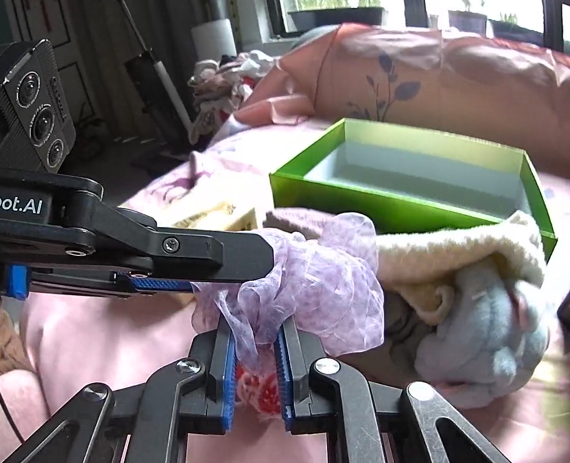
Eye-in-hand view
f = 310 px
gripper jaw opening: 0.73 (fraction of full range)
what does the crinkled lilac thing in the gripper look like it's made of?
thin sheer fabric or mesh

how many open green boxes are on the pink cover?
There is one open green box.

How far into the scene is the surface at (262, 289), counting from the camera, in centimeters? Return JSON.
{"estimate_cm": 11.0}

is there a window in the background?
yes, at the top

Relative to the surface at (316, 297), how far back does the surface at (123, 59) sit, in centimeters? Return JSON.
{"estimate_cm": 145.1}

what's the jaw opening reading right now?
0.73 of full range

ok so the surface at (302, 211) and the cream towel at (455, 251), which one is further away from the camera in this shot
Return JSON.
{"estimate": "surface at (302, 211)"}

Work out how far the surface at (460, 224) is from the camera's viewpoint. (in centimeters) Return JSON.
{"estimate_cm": 21.4}

